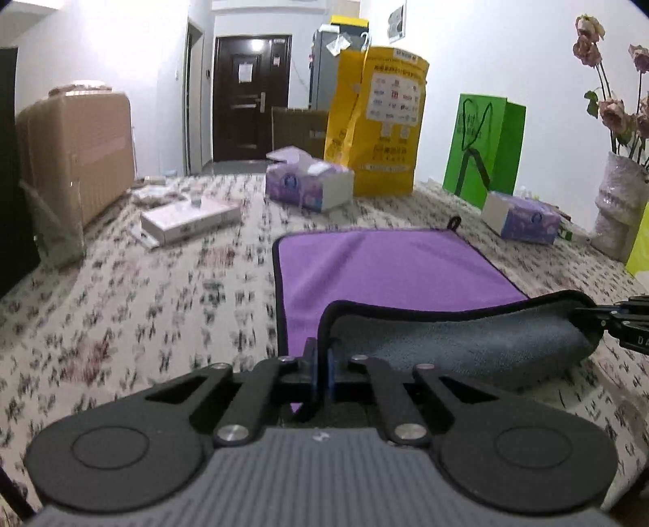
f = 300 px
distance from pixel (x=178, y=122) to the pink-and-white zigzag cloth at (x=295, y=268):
not in the image
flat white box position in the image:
(x=191, y=217)
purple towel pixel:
(x=385, y=268)
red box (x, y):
not in view
